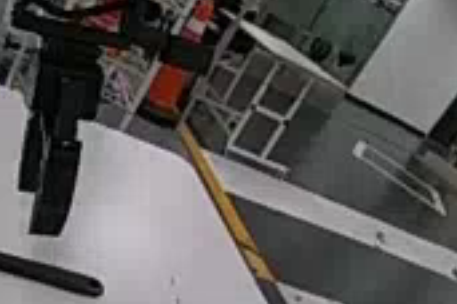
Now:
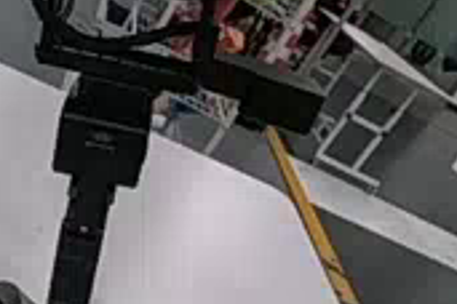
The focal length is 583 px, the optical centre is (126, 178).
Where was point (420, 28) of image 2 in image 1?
[316, 26]
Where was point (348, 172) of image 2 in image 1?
[258, 160]
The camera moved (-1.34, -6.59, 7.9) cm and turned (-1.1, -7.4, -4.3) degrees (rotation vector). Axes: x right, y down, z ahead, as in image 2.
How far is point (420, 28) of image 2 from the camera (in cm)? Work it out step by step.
Match in image 1: (316, 26)
Lens distortion: small
Without the rotation = (316, 26) rotated by (1.1, 7.4, 4.3) degrees = (417, 24)
Parallax in y = 24 - 28 = -4 px, too small to triangulate
Depth by eye ≈ 580.1 cm
